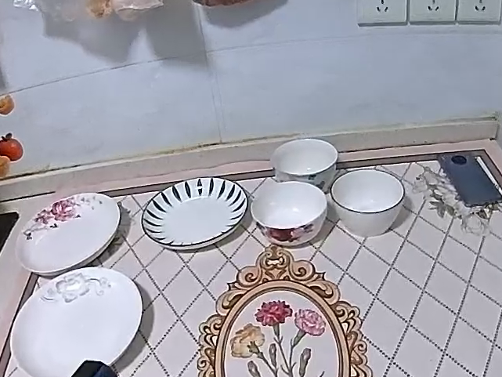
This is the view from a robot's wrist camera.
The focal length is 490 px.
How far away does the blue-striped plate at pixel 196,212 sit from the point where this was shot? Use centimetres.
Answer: 82.1 centimetres.
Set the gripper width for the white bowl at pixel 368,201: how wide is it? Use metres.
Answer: 0.116 metres.
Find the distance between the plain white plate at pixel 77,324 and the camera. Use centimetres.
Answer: 63.8 centimetres.
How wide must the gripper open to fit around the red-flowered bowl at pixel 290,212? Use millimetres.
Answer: 123 millimetres.
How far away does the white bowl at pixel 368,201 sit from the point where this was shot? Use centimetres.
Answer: 78.7 centimetres.
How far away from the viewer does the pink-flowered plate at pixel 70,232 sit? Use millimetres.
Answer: 807 millimetres.
